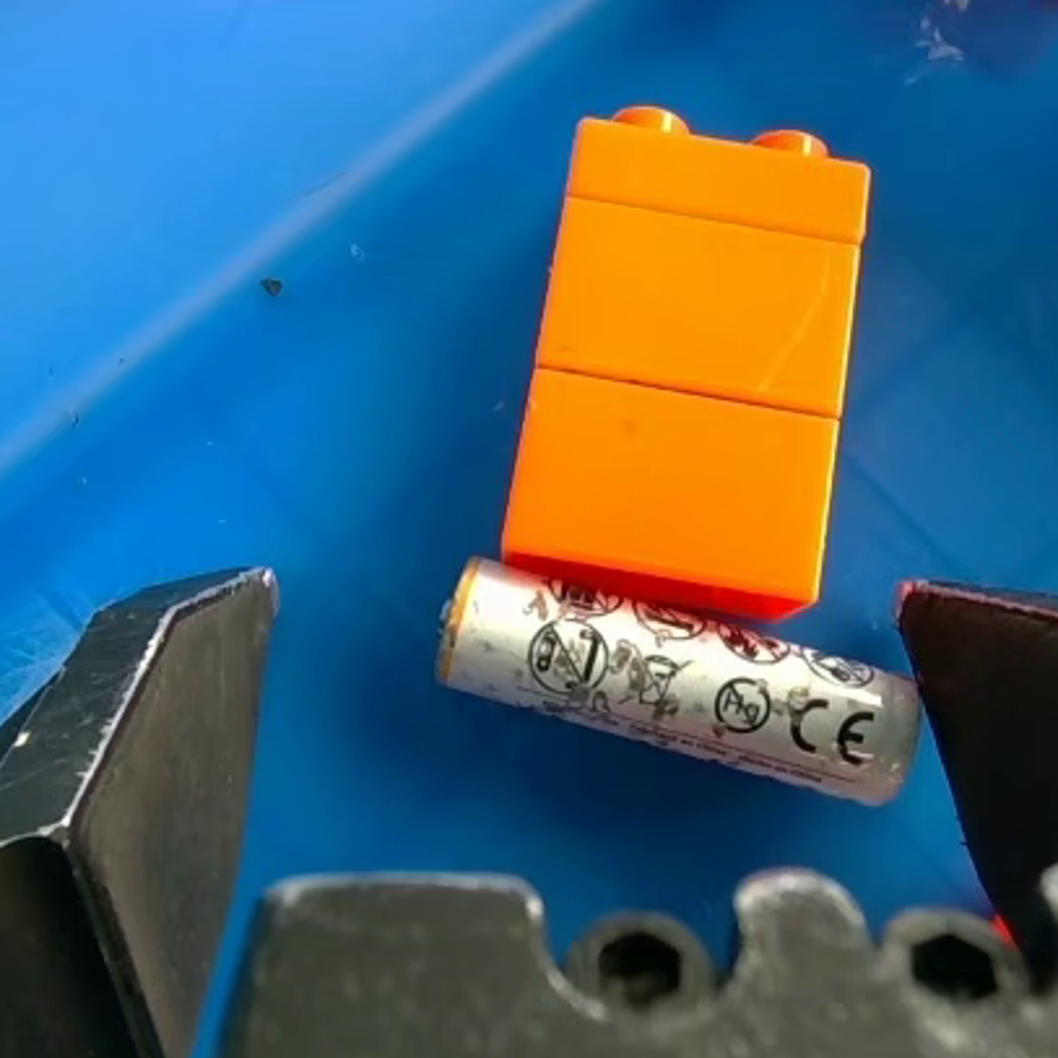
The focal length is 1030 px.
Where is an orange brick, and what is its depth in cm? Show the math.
Location: (690, 367)
Edges: (548, 279), (851, 331)
Size in the image = sqrt((851 - 548)**2 + (331 - 279)**2) = 307 px
Physical size ~ 3.1 cm
Distance = focal length * physical size / size in the image = 1030 * 3.1 / 307 = 10.4 cm
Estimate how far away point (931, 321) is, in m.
0.120
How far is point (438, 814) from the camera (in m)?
0.109
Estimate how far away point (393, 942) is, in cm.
5.2
